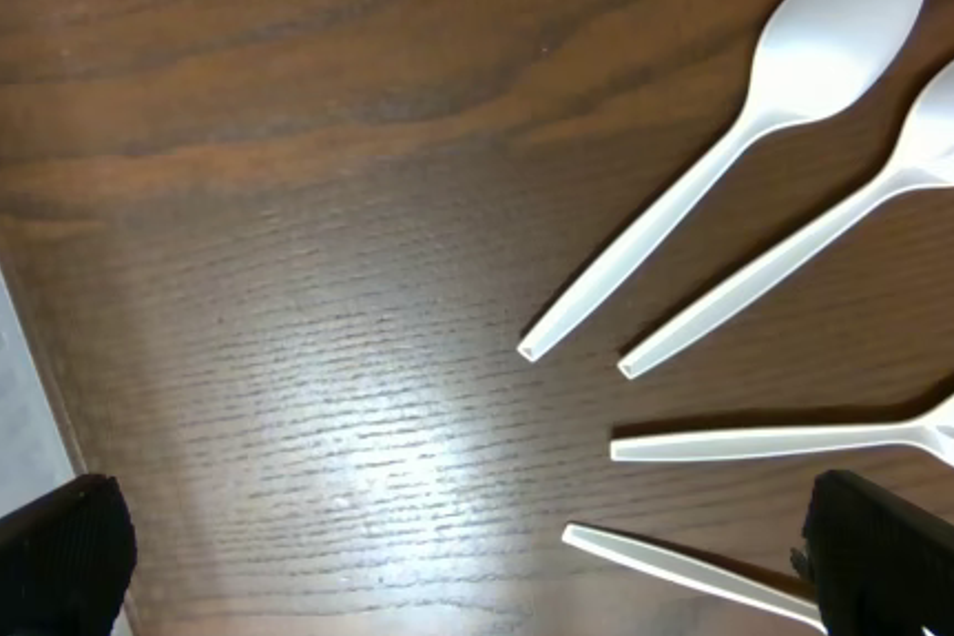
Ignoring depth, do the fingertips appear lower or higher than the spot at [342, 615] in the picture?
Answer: The fingertips are higher in the picture.
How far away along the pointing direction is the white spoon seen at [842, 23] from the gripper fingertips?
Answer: About 14.6 centimetres.
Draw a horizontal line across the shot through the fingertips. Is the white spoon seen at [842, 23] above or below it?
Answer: The white spoon seen at [842, 23] appears above the fingertips in the shot.
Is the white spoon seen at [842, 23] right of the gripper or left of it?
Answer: My answer: right.
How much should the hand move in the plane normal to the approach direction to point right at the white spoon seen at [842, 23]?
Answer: Shift 11.1 centimetres right and 5.0 centimetres up.
